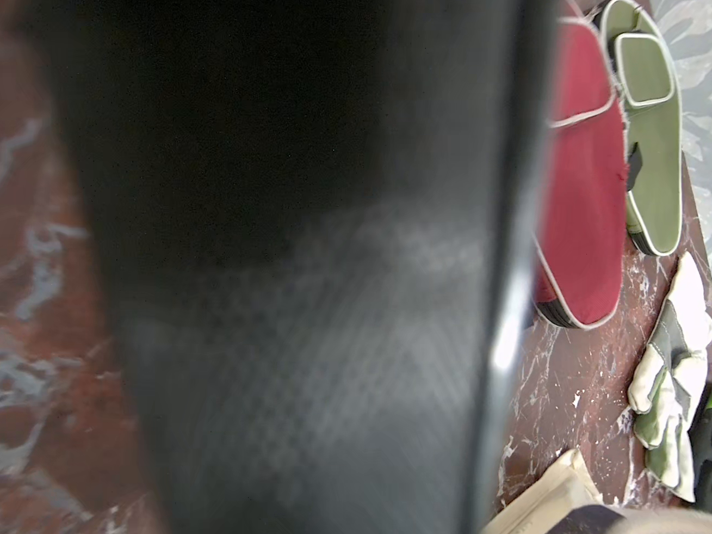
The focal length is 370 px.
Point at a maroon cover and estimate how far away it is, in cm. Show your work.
Location: (583, 205)
Edge pixels: (574, 327), (598, 39)
Span in pixels = sqrt((598 - 574)**2 + (327 - 39)**2) = 289 px
Physical span ~ 24.1 cm
Depth = focal length * physical span / span in pixels = 370 * 24.1 / 289 = 30.9 cm
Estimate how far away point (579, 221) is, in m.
0.308
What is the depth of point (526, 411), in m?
0.312
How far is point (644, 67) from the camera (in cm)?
43.4
